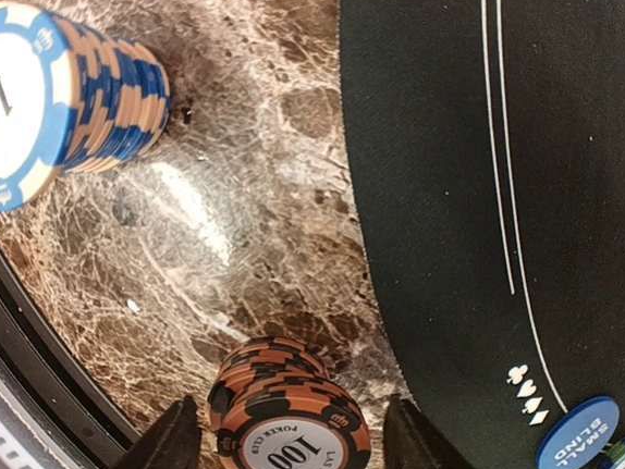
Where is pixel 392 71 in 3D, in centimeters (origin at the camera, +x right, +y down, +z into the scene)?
(2.3, -4.6, 9.8)

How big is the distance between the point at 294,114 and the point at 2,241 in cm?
12.4

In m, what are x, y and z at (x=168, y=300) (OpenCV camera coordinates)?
(-0.048, 0.022, 0.117)

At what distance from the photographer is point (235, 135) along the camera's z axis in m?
0.104

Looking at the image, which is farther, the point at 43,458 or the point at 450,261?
the point at 43,458

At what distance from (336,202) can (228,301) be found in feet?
0.154

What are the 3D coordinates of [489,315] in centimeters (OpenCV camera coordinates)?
(6.0, 2.7, 11.5)

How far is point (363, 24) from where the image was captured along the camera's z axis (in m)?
0.095

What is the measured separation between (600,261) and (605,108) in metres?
0.055

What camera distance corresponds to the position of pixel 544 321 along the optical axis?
11.6 centimetres

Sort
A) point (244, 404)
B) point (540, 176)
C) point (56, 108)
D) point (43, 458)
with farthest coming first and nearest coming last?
1. point (43, 458)
2. point (540, 176)
3. point (244, 404)
4. point (56, 108)

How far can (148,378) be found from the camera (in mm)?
125

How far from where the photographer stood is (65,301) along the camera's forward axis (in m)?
0.118

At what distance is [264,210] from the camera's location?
0.360 feet

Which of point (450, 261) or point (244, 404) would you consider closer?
point (244, 404)

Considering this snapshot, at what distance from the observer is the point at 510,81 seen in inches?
3.85

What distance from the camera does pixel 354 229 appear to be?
11.1cm

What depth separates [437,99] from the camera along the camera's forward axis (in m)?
0.100

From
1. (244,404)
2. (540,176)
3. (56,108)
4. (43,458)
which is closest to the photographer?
(56,108)

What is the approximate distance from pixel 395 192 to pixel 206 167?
0.185 ft

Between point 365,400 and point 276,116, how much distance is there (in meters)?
0.101

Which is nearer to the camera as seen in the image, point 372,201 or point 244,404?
point 244,404

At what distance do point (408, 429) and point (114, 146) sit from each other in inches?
3.87
